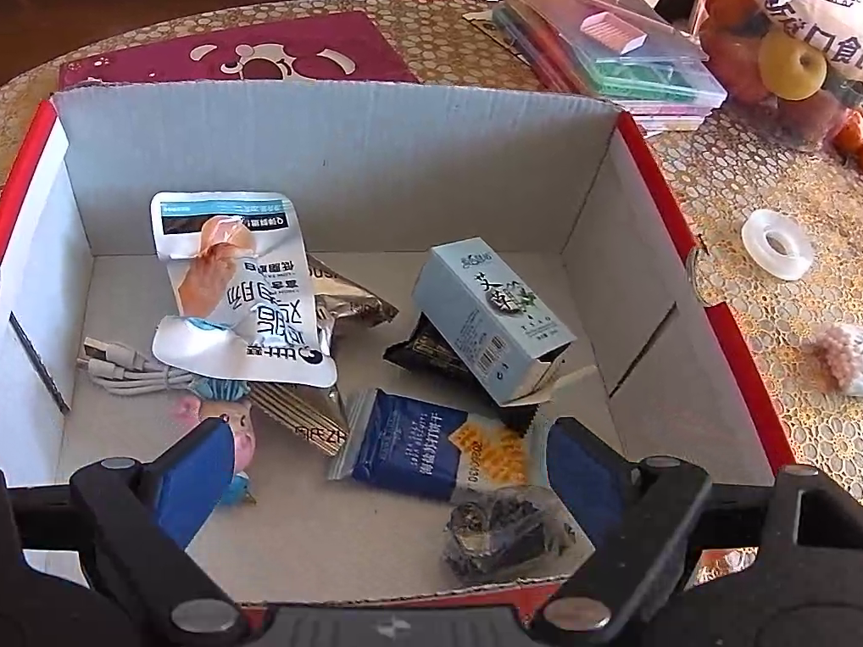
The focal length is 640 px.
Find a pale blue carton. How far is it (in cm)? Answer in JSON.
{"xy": [487, 319], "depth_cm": 25.9}
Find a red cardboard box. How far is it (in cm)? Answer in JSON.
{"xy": [661, 187], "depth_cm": 26.2}
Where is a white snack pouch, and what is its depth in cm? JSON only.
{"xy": [237, 289], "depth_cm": 25.5}
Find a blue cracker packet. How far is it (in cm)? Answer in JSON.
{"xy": [424, 454], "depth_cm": 26.6}
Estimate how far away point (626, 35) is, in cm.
47.0
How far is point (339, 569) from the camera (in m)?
0.243
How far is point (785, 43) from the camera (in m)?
0.454
